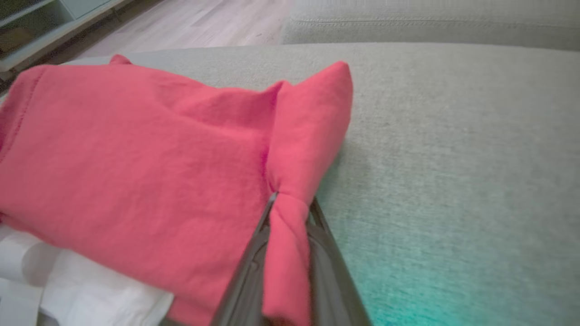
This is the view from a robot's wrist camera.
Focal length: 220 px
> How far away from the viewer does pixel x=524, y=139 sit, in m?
0.114 m
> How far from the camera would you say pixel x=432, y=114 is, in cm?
13.3 cm
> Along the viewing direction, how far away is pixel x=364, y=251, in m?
0.094 m
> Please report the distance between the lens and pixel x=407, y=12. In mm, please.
331 mm
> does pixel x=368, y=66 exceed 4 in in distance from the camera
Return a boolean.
true
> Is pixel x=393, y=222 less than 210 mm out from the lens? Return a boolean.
true
